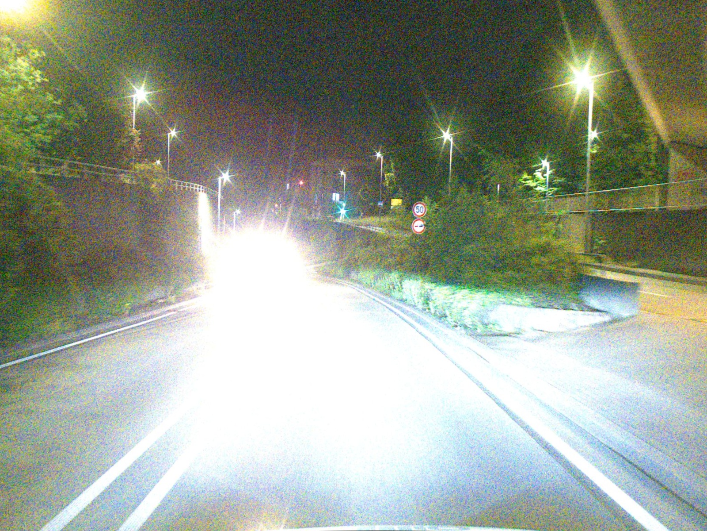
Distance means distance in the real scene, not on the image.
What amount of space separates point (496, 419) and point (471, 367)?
329 centimetres

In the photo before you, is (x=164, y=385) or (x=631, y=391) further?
(x=164, y=385)

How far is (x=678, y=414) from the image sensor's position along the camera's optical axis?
6332 millimetres

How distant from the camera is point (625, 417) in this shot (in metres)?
6.34

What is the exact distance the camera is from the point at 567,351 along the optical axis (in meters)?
10.6

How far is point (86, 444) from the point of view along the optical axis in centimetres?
605

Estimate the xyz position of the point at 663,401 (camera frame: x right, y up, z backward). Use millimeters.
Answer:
(3024, -1263, -6877)

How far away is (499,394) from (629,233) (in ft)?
78.5

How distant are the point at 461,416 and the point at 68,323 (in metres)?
9.90

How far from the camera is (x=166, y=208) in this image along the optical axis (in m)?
26.4

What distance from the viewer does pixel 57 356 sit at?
1142 centimetres

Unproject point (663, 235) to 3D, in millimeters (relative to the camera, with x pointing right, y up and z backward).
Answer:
(11872, 1092, -26984)

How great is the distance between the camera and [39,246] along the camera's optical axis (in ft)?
46.0

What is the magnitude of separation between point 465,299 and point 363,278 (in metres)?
28.2

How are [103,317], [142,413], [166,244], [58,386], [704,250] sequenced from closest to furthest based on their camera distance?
[142,413] → [58,386] → [103,317] → [704,250] → [166,244]

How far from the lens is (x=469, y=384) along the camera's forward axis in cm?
887

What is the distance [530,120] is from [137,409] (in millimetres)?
51575

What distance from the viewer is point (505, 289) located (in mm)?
14739

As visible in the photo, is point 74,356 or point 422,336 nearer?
point 74,356

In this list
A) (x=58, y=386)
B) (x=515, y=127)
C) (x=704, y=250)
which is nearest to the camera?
(x=58, y=386)

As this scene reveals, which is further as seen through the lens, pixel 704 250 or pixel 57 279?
pixel 704 250

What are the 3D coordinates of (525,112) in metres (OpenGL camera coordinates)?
(13.48, 11.41, -55.42)

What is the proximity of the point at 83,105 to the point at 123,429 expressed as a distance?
43811mm
